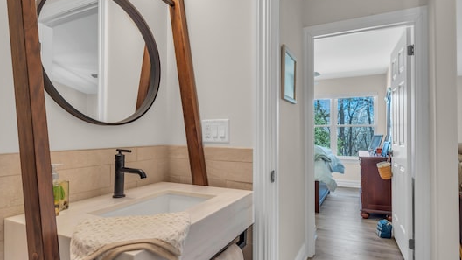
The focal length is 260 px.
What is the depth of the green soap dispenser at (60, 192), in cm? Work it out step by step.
Endpoints: (55, 163), (58, 215)
Actual size ≈ 17.4 cm
Apparent size = √((58 - 55)² + (215 - 163)²) = 52 px
Distance = focal length · actual size / apparent size = 260 · 17.4 / 52 = 87.0 cm
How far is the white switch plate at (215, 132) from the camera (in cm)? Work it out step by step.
Endpoints: (202, 131), (229, 131)
Actual size ≈ 14.2 cm
Apparent size = 229 - 202 = 27 px
Distance = focal length · actual size / apparent size = 260 · 14.2 / 27 = 136.7 cm
